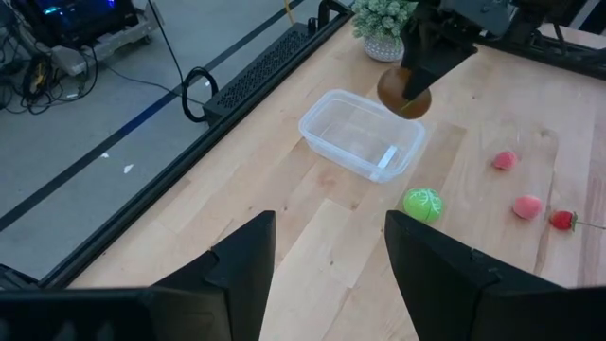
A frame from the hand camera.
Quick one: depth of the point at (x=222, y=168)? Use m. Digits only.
0.481
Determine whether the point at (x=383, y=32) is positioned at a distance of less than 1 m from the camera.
yes
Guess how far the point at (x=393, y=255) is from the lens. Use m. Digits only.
0.098
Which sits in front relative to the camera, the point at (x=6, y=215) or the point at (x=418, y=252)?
point at (x=418, y=252)
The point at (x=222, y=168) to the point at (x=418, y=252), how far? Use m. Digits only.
0.431
